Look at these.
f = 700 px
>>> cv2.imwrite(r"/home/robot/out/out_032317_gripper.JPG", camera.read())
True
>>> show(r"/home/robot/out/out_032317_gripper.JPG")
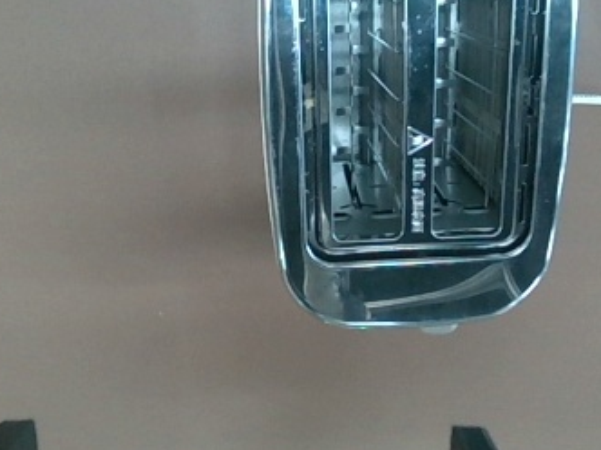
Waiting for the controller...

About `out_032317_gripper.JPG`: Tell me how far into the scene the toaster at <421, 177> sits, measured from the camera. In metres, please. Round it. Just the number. 0.36
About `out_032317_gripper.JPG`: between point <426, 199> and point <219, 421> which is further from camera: point <219, 421>
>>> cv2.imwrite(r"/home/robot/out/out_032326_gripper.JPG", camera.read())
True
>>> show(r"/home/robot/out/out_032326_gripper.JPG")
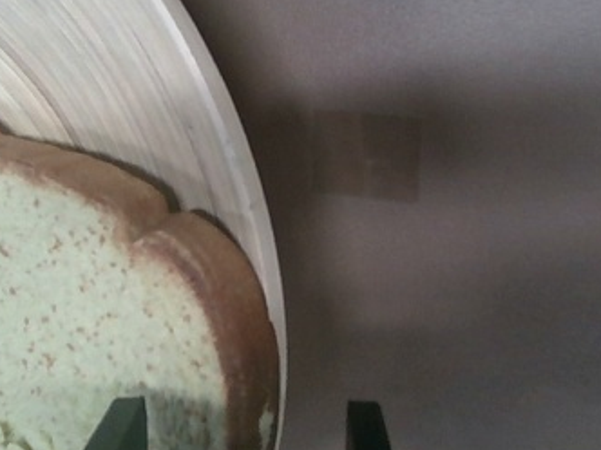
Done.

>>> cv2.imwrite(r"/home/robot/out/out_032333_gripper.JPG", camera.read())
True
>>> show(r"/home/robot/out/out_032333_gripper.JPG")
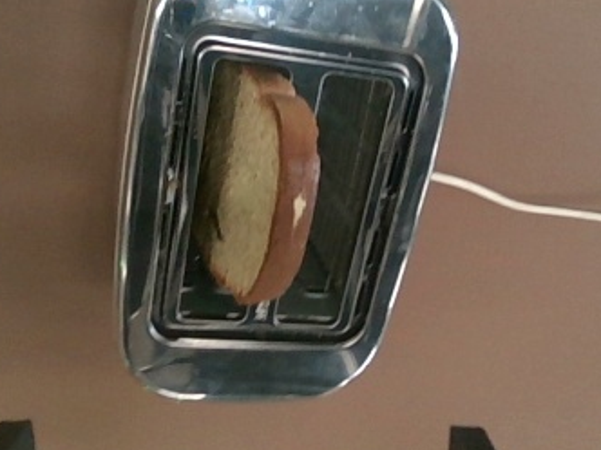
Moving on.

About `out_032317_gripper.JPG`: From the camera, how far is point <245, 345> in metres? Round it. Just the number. 0.60
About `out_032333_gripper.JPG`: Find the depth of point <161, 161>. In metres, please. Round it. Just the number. 0.33
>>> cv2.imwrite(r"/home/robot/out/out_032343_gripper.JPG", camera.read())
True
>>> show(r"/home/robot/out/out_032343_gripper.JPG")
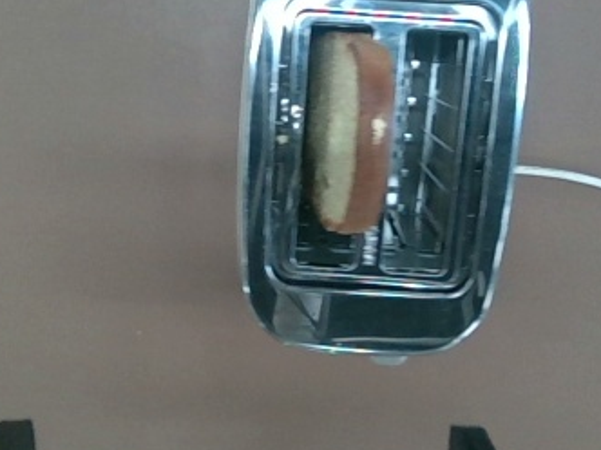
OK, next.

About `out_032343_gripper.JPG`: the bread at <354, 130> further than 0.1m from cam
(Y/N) Y
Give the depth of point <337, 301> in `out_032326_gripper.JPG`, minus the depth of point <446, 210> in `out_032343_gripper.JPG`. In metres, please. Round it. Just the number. -0.21
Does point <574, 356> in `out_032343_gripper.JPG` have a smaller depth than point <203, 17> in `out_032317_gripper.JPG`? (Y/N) N
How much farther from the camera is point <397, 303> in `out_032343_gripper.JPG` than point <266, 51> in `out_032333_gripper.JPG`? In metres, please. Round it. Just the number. 0.09
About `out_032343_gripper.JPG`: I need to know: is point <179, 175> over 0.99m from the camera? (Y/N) N
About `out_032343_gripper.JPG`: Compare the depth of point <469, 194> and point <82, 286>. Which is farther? point <82, 286>
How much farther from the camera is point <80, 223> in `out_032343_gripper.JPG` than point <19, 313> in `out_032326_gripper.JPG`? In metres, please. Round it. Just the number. 0.41
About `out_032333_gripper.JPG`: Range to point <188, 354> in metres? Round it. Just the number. 0.38
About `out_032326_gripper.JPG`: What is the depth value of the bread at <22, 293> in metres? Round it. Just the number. 0.18
